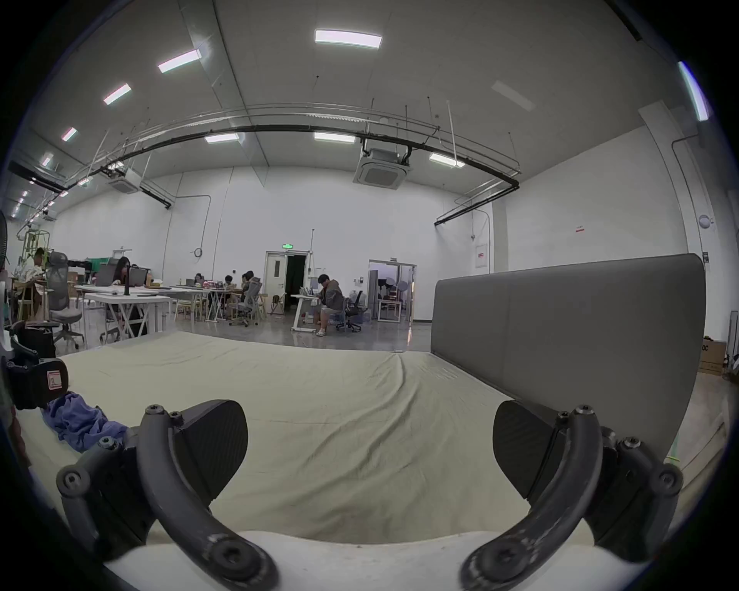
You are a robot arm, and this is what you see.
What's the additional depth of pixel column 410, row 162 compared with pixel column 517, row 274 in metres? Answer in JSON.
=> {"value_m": 5.51}
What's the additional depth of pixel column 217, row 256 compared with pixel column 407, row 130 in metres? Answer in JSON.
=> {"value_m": 2.92}
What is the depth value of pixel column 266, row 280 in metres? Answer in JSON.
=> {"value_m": 6.68}
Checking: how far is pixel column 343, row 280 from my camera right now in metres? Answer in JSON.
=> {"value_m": 7.14}
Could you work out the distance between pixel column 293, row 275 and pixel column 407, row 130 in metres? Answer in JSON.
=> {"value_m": 5.46}
